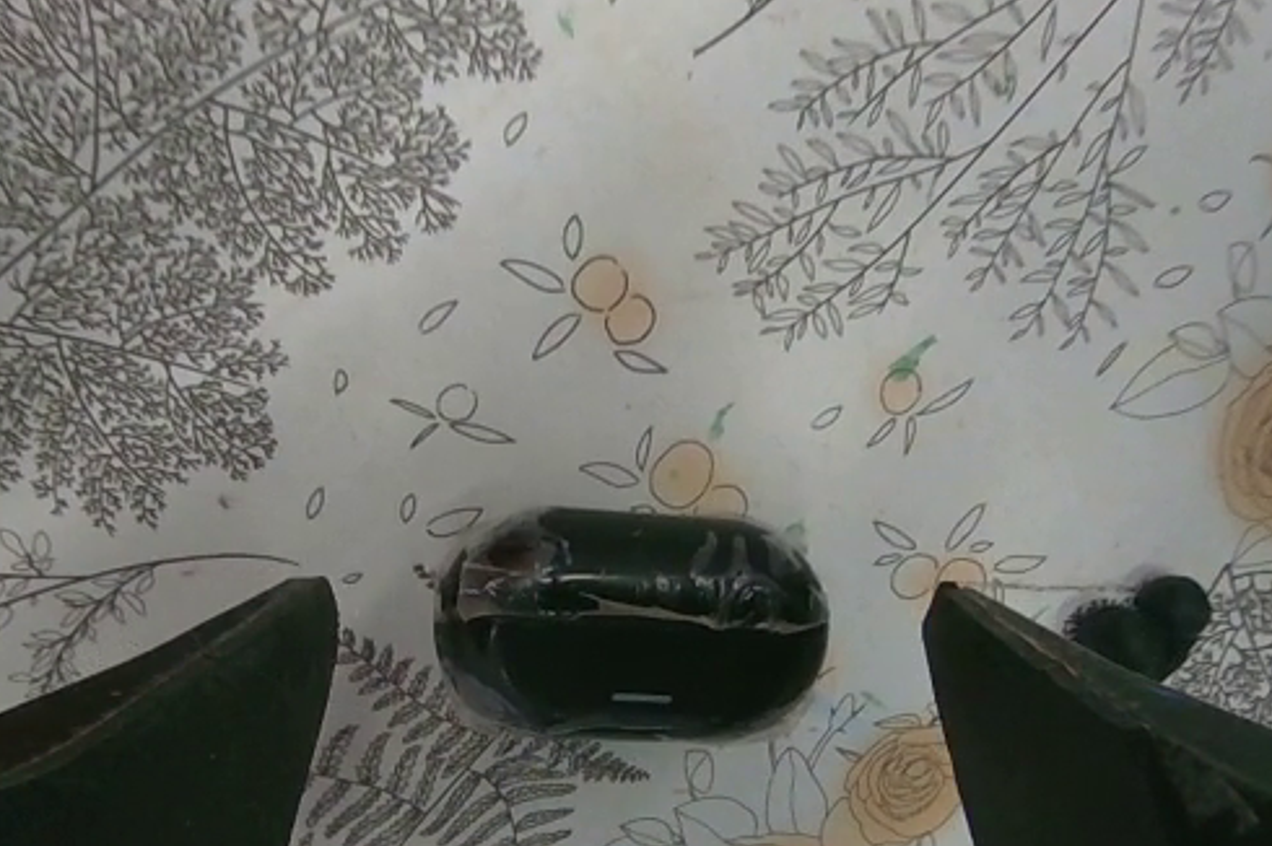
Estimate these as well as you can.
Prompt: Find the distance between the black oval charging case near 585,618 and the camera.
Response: 161 millimeters

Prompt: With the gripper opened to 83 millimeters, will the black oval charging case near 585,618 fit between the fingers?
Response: yes

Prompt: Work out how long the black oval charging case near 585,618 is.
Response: 64 millimeters

